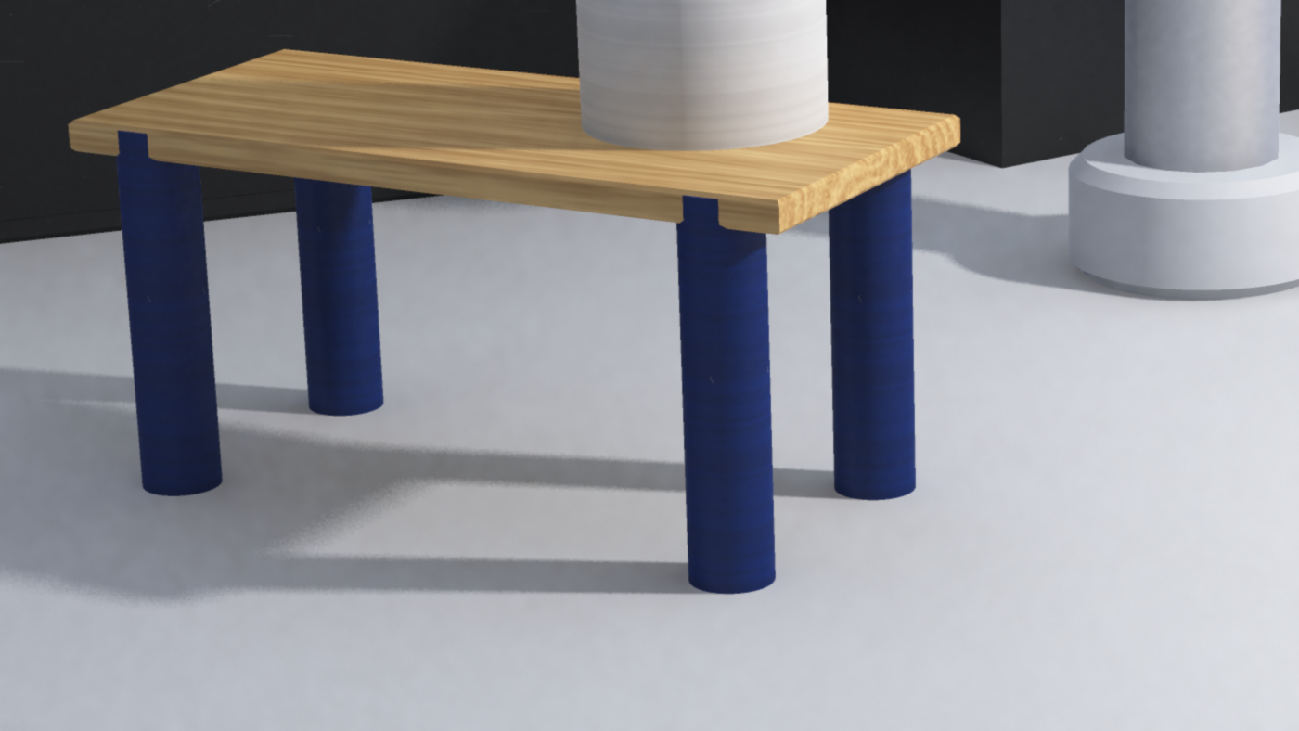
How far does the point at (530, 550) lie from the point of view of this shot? 0.886 meters.
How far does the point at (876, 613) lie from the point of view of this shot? 0.837 meters.
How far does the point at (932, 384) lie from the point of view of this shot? 1.001 meters.
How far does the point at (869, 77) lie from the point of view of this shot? 1.283 meters.
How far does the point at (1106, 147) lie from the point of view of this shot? 1.105 meters.
